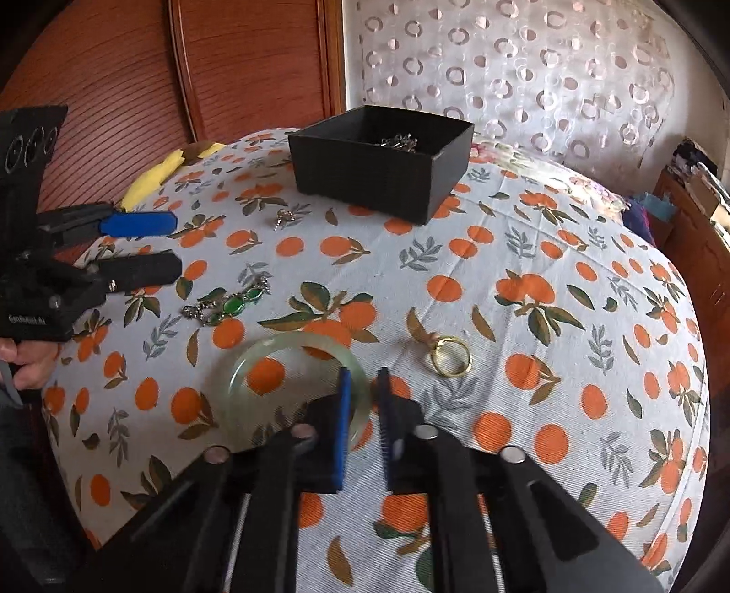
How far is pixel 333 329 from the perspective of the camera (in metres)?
0.150

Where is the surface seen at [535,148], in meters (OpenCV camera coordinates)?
(1.190, -1.055, 1.512)

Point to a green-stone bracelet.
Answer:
(228,305)

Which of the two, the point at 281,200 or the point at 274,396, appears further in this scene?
the point at 281,200

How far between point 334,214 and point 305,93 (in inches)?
46.52

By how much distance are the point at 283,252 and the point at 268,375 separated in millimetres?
92

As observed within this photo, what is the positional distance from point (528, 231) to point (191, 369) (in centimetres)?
26.2

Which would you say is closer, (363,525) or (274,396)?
(363,525)

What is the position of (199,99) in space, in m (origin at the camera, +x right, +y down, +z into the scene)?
(-0.529, -0.641, 0.622)

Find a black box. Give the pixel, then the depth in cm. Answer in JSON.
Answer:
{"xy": [381, 157], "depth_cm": 17.7}

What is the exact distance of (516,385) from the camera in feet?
0.405

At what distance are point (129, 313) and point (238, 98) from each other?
3.182ft

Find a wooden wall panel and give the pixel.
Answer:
(256, 63)

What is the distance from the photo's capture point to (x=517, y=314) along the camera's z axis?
151 mm

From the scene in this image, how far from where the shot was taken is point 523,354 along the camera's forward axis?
0.439ft

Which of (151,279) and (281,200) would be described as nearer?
(151,279)

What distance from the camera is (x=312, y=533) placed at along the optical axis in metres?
0.084

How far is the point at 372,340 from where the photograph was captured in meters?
0.144

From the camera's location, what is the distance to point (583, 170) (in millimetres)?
1382

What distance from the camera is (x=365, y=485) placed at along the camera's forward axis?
9.9 centimetres

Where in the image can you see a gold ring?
[450, 356]

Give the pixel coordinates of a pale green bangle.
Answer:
[297,385]
